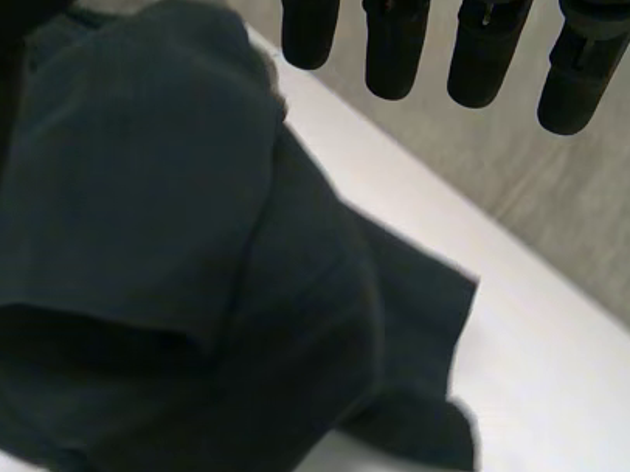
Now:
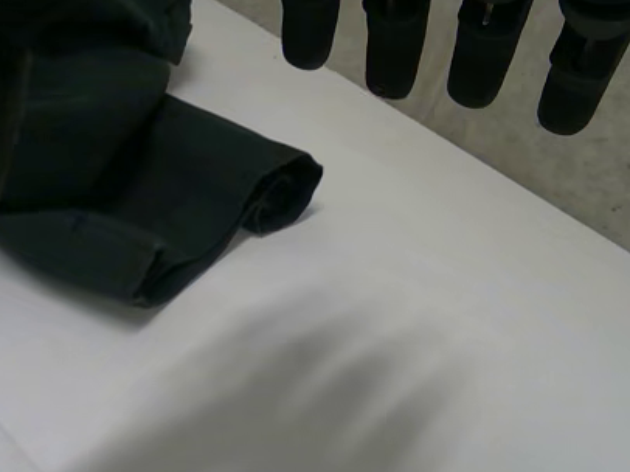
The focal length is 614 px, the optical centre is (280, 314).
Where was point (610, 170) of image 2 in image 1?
out of view
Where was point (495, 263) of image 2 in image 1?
[565, 382]
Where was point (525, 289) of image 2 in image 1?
[592, 414]
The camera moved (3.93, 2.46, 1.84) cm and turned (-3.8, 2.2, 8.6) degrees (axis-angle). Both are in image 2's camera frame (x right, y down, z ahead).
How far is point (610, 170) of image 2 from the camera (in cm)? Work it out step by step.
Same point in image 1: out of view, so can't triangulate
Estimated depth ~ 54.7 cm
